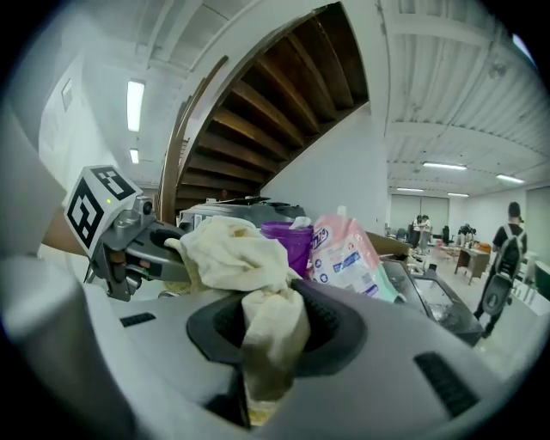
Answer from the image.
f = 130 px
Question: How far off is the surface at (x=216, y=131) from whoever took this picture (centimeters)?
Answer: Approx. 103.8 cm.

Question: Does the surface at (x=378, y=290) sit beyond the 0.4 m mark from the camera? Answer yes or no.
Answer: No.

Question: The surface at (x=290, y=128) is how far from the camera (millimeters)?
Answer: Approx. 1283 mm.

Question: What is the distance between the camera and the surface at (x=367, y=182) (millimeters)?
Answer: Approx. 1317 mm.

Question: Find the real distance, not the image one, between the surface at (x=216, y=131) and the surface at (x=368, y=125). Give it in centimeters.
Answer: Approx. 172.0 cm.

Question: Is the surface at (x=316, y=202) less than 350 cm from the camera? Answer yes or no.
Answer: Yes.

